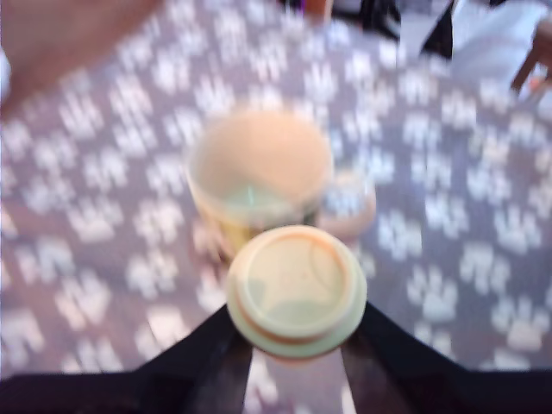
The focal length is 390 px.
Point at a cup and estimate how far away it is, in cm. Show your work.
Pixel: (296, 282)
Edge pixels: (247, 244), (343, 340)
Size in pixels = √((343 − 247)² + (340 − 244)²) = 136 px
Physical size ≈ 3.4 cm
Distance = focal length × physical size / size in pixels = 390 × 3.4 / 136 = 9.8 cm
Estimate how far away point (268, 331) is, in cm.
9.0
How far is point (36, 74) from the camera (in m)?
0.38
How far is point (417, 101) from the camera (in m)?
0.35
